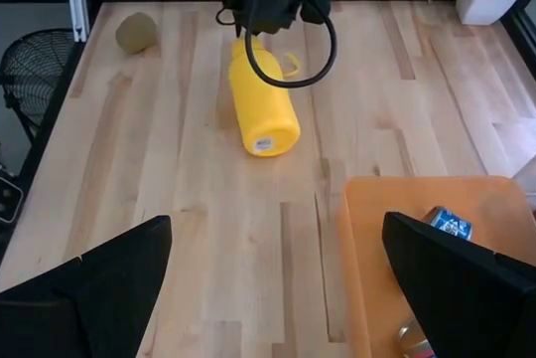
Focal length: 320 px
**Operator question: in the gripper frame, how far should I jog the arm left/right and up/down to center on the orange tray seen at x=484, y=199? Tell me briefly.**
It's 25.3 centimetres right and 9.9 centimetres down.

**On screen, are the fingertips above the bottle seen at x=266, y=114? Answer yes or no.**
No.

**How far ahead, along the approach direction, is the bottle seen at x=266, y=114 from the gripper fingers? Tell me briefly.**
About 28.2 centimetres.

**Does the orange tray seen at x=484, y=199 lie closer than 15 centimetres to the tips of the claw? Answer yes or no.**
No

